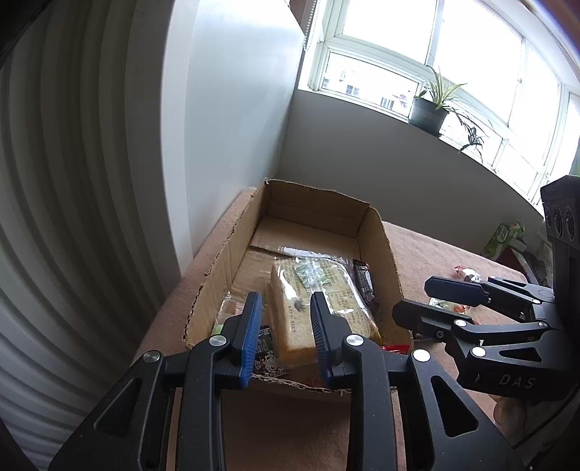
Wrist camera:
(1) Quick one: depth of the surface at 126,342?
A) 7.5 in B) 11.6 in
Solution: B
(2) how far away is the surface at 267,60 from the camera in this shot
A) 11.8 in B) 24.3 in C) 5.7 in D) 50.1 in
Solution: A
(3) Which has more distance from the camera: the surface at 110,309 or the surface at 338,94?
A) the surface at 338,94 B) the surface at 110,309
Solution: A
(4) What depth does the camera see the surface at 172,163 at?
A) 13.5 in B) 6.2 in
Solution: B
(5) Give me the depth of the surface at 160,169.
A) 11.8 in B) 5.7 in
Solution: B
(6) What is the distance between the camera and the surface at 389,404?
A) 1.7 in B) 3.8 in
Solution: A
